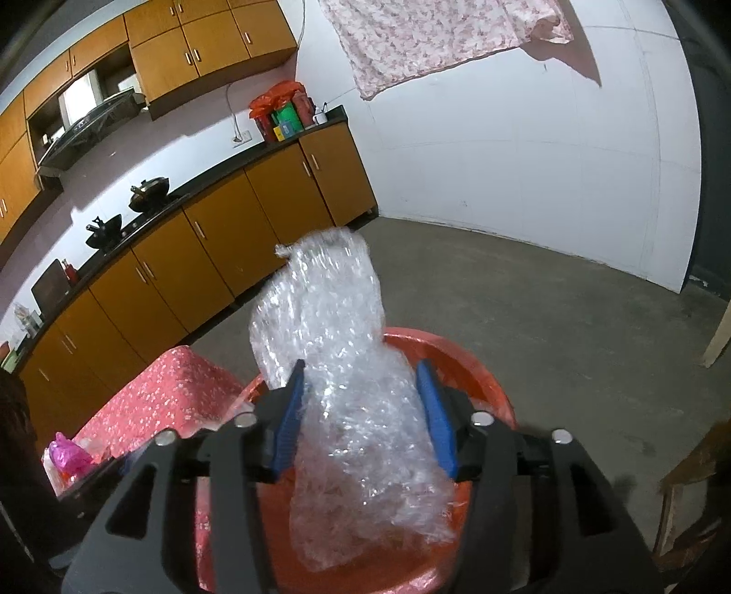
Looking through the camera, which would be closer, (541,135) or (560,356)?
(560,356)

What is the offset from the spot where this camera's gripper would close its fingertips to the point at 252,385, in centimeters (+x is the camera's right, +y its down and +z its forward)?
(-12.6, 6.1, 15.6)

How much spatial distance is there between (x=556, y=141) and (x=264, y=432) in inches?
45.28

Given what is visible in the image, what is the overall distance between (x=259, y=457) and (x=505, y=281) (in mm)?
1112

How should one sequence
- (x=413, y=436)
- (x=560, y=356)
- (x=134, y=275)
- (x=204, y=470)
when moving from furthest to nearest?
(x=134, y=275)
(x=560, y=356)
(x=413, y=436)
(x=204, y=470)

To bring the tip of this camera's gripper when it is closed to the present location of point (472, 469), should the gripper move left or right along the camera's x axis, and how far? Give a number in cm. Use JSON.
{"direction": "right", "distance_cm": 2.7}

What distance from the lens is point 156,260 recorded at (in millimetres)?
1234

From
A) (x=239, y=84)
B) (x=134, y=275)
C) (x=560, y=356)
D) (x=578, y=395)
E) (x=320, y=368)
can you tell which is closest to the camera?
(x=320, y=368)

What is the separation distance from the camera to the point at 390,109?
4.109ft

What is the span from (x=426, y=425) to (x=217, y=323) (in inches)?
69.77

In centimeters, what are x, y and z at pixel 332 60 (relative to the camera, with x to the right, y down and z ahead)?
(-19.8, -147.1, 127.3)

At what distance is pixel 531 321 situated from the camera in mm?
802

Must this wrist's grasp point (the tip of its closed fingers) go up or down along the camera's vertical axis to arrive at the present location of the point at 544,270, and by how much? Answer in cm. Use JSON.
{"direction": "up", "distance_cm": 14.8}

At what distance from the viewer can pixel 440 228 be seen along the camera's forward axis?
5.020ft

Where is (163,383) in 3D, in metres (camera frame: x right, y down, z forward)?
(-0.321, 0.137, 0.350)

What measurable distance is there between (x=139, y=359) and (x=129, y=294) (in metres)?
0.420

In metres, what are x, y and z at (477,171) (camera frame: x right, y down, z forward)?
(0.516, -0.580, 1.118)

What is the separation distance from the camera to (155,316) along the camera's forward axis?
1309 millimetres

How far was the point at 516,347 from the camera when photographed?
29.84 inches

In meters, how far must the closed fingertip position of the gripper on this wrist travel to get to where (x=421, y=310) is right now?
0.951

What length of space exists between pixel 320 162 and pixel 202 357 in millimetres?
1477

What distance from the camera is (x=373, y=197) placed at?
6.196ft

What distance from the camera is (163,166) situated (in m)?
1.460

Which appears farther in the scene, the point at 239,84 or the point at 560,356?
the point at 239,84

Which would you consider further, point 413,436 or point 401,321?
point 401,321

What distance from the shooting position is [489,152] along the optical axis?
100.1 cm

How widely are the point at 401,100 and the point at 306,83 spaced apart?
0.953 m
